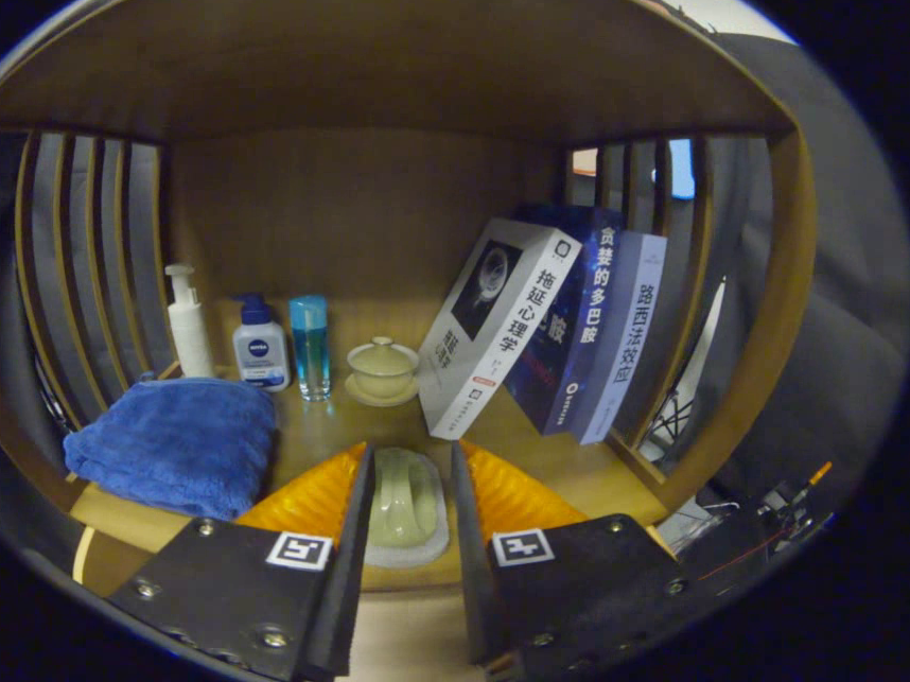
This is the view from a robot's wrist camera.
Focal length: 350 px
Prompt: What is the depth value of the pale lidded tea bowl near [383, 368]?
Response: 36.2 cm, roughly.

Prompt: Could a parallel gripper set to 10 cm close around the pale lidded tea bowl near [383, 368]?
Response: Yes.

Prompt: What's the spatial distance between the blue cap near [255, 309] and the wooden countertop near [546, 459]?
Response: The distance is about 36.0 cm.

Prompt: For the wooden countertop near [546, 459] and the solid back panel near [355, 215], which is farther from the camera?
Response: The solid back panel, I'd say.

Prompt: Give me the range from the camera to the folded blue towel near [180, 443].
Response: The folded blue towel near [180, 443] sits about 20.8 cm away.

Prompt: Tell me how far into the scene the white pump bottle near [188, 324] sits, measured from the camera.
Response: Estimated at 34.5 cm.

